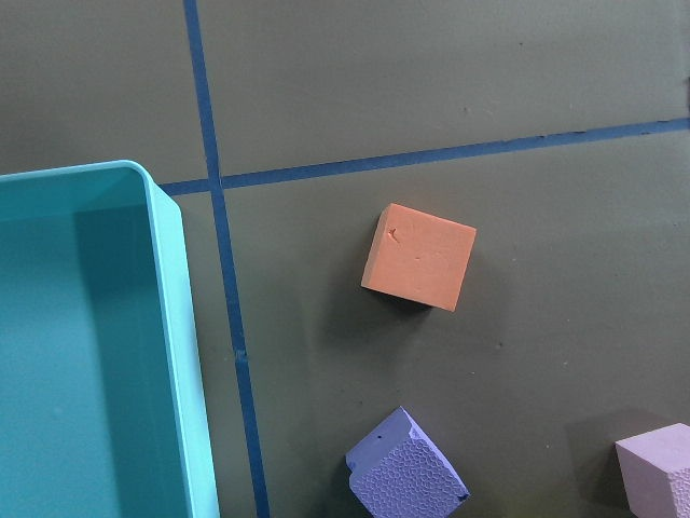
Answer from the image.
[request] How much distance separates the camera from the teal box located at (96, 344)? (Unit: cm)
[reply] 38.1
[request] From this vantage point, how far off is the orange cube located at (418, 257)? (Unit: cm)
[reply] 34.3
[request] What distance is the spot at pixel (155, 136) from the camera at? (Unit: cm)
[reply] 38.7
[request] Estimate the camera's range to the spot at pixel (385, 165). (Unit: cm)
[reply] 40.0
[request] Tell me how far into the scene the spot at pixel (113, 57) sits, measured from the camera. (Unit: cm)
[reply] 38.5
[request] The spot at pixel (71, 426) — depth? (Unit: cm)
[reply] 38.0
